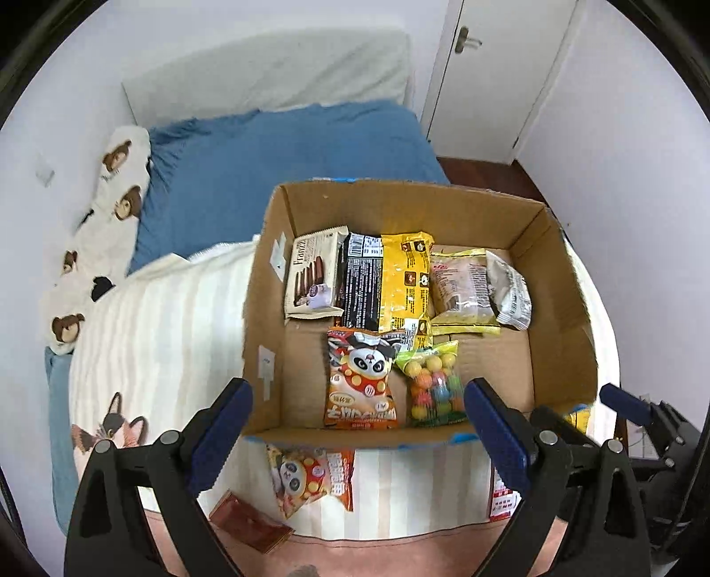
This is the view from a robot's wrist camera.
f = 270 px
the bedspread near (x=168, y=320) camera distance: 11.1 inches
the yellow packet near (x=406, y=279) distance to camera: 11.7 inches
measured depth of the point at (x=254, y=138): 36.0 inches
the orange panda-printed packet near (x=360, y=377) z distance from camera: 10.5 inches
